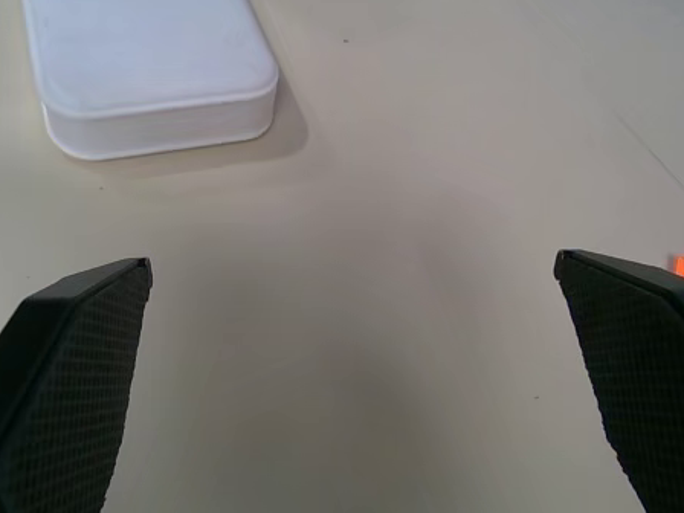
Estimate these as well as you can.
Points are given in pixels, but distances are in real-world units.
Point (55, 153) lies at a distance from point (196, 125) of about 0.048 m.
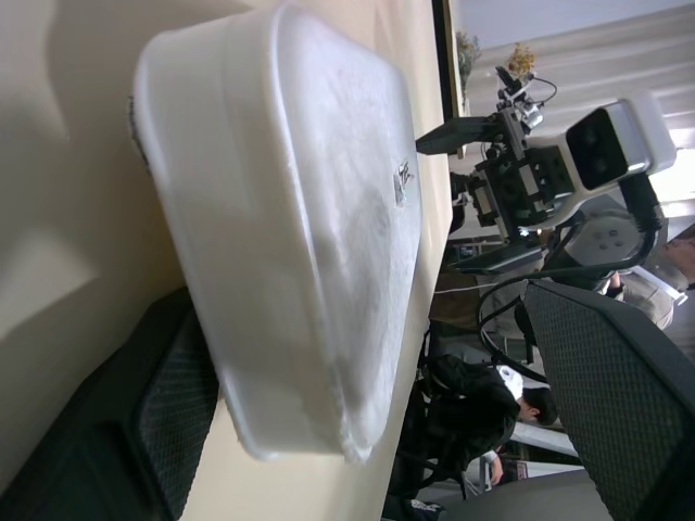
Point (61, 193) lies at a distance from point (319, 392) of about 0.052 m.
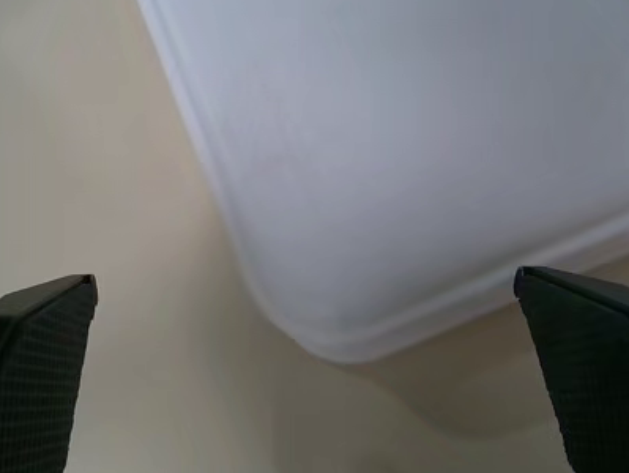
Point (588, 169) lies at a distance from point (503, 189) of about 0.015 m.
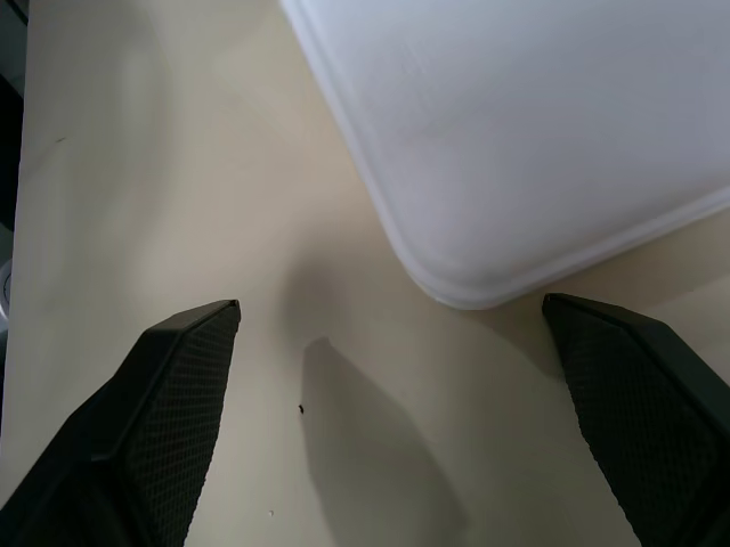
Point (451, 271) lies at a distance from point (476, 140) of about 0.031 m.
